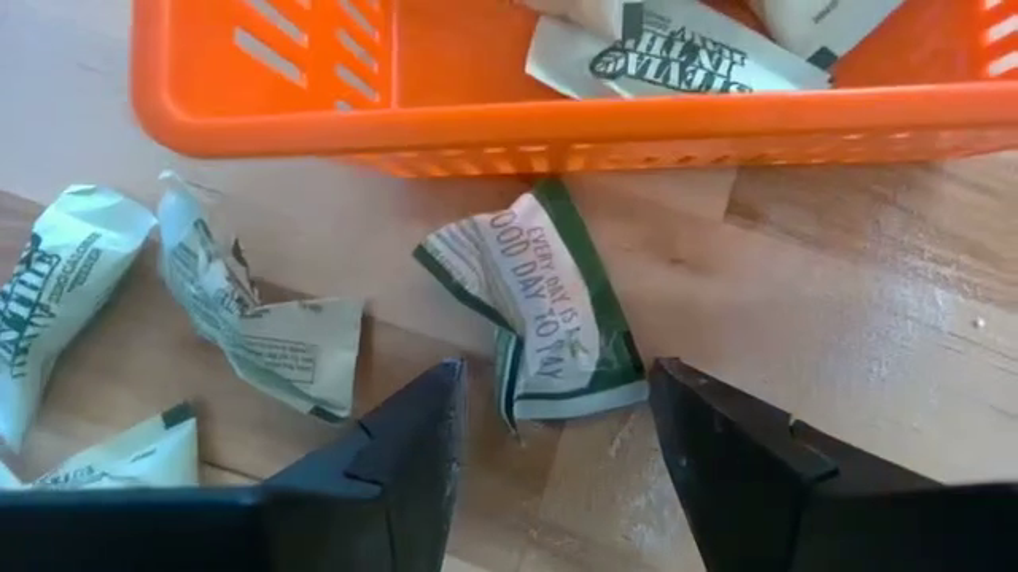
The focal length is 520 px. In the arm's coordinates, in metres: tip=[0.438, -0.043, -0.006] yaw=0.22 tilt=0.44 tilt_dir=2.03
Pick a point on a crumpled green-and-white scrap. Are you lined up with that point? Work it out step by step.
Crumpled green-and-white scrap: at (544, 310)
Where the gripper would land: (565, 375)
Error right in the image ≈ -0.004 m
Error up in the image ≈ 0.013 m
Image right, in the arm's axes = (cos(yaw), sin(yaw)) = (cos(0.22), sin(0.22)) = (0.976, 0.218)
Image up, in the arm's axes = (-sin(yaw), cos(yaw)) = (-0.218, 0.976)
Move = error right × image right + error up × image up = -0.004 × (0.976, 0.218) + 0.013 × (-0.218, 0.976) = (-0.007, 0.012) m
Target = tip + move = (0.438, -0.043) + (-0.007, 0.012) = (0.431, -0.031) m
Distance to move = √((-0.007)² + 0.012²) = 0.014 m
Lined up (within 0.02 m)? 0.014 < 0.02, so yes
